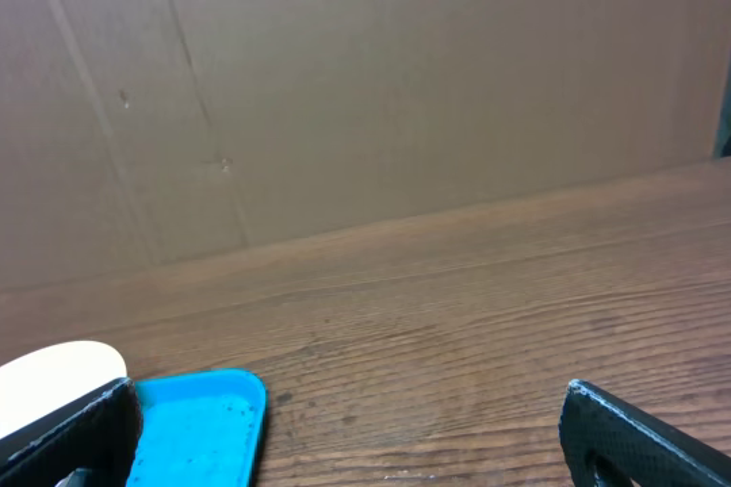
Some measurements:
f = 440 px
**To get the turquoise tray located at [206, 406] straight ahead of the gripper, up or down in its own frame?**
down

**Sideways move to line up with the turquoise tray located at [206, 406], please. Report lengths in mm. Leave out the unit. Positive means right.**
-117

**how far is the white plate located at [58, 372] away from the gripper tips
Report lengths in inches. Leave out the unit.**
16.6

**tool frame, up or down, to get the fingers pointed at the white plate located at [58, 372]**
down

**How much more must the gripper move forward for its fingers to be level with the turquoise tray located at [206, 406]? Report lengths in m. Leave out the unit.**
0.198

